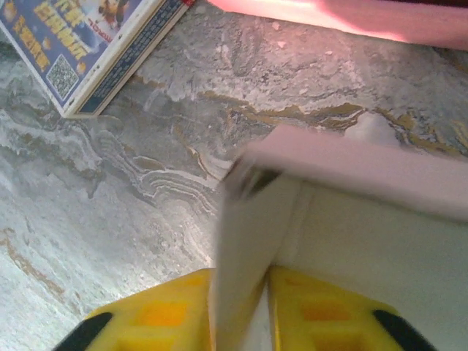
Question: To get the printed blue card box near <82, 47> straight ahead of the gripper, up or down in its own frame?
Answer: Move up.

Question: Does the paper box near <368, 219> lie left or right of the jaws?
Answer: Looks like right.

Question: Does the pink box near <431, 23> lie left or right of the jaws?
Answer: Looks like right.

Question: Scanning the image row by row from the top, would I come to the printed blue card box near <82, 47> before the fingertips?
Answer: Yes.

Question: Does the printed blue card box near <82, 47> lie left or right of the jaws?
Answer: Looks like left.

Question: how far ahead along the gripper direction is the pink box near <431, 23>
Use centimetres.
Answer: Close to 1.0 centimetres.

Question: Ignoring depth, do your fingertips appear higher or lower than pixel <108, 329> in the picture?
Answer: In the picture, the fingertips appear higher than pixel <108, 329>.

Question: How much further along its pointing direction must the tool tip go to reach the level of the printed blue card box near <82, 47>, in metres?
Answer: That'd be 0.054 metres.

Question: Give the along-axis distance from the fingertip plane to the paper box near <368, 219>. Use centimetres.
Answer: Approximately 0.9 centimetres.

